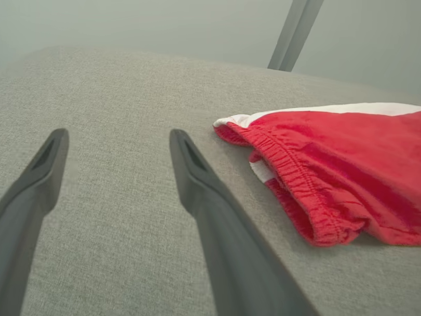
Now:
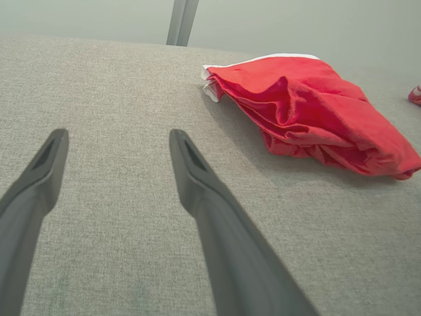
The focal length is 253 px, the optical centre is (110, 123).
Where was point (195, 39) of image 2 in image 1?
[304, 62]
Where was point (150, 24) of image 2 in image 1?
[253, 43]
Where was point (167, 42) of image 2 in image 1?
[270, 63]
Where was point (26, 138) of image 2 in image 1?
[156, 161]
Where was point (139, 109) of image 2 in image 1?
hidden
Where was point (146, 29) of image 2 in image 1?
[247, 48]
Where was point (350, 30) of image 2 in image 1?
out of view
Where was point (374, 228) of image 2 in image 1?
out of view
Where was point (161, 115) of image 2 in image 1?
hidden
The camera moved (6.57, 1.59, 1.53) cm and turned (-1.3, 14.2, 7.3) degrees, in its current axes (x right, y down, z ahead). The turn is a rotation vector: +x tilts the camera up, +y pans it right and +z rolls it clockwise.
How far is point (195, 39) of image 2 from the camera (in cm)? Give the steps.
In image 1: (304, 62)
Lens distortion: too large to triangulate
Depth ~ 77.6 cm
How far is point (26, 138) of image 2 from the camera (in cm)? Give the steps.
In image 1: (156, 161)
Lens distortion: small
With the camera's turn undone = (156, 161) rotated by (1.3, -14.2, -7.3) degrees = (97, 153)
Parallax in x = 97 - 26 = 71 px
Pixels from centre = 97 - 110 = -13 px
Depth = (focal length * move right - pixels from centre * move ahead) / parallax = (253 * 6.57 - (-13) * 1.53) / 71 = (1662.21 - (-19.89)) / 71 = 1682.1 / 71 = 23.7 cm
